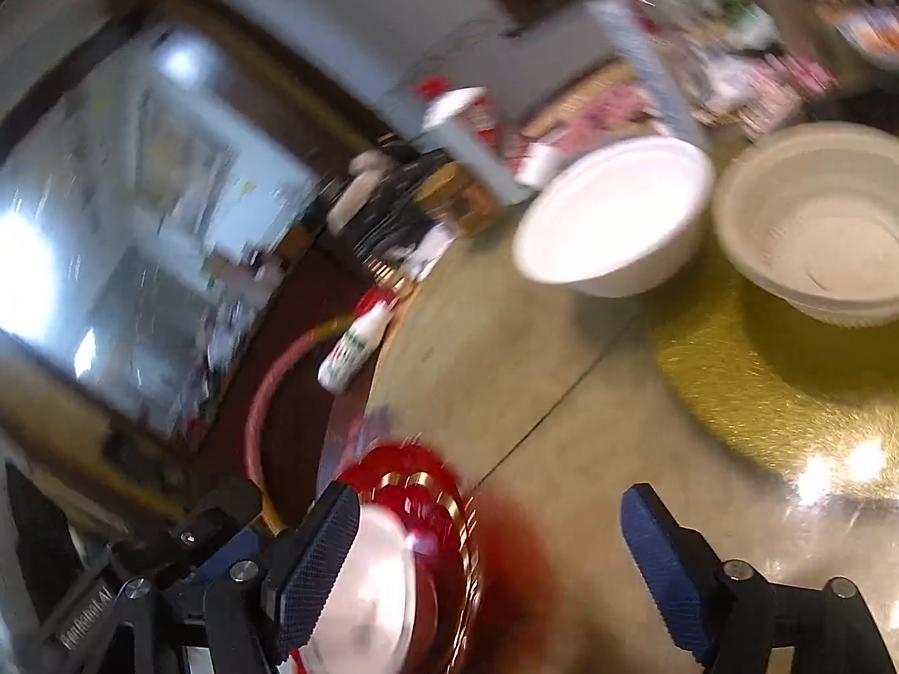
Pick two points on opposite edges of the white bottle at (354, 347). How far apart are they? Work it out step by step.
True size ≈ 15.3 cm
Edge pixels: (324, 387), (388, 304)
Apparent size = √((388 − 324)² + (387 − 304)²) = 105 px
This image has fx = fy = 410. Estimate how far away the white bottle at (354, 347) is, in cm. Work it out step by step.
Depth = focal length × true size / apparent size = 410 × 15.3 / 105 = 59.7 cm
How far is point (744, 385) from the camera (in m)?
0.195
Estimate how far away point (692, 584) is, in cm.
7.0
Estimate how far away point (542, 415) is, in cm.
31.5
